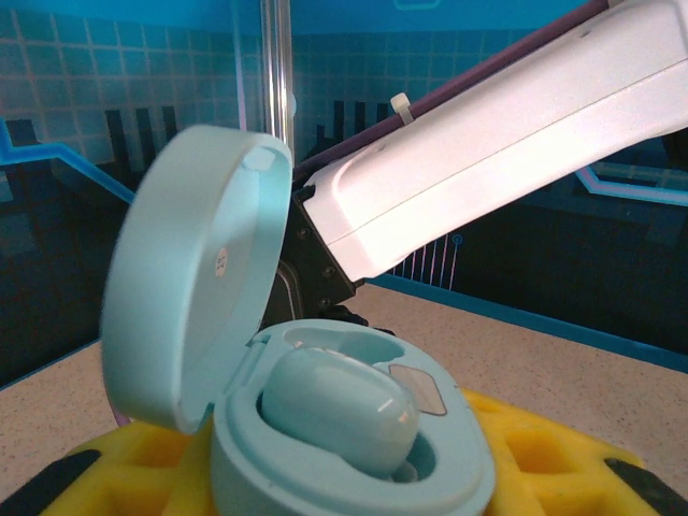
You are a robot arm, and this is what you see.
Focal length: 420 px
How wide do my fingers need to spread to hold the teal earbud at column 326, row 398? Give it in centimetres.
1.2 cm
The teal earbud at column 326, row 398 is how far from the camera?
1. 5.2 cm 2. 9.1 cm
1
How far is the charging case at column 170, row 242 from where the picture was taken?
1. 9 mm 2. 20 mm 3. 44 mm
3
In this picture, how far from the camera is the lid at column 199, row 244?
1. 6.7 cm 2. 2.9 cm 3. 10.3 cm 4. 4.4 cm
4
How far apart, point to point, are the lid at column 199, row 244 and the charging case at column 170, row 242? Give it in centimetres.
0.3 cm
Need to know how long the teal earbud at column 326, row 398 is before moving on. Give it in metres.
0.021 m
